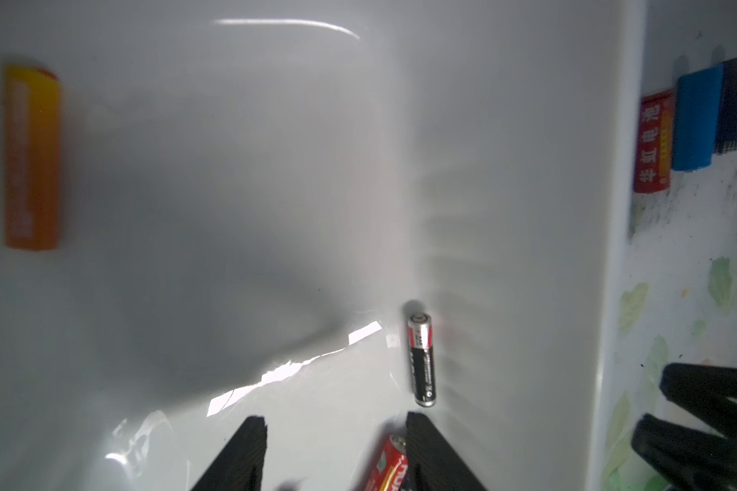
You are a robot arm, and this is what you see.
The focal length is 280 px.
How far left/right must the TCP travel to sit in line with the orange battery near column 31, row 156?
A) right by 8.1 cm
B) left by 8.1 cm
B) left by 8.1 cm
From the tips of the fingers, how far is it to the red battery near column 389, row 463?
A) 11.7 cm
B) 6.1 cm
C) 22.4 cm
B) 6.1 cm
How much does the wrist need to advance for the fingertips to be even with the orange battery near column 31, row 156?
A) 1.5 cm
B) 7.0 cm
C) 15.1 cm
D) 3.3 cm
A) 1.5 cm
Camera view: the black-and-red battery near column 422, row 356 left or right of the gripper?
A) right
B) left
A) right
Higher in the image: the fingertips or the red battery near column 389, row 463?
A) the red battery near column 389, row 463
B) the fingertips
B) the fingertips
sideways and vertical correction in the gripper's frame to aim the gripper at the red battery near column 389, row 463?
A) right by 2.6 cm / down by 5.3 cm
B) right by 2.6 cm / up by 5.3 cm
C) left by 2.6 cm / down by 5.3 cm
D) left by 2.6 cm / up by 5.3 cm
A) right by 2.6 cm / down by 5.3 cm
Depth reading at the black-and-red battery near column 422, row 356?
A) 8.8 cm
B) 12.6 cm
B) 12.6 cm
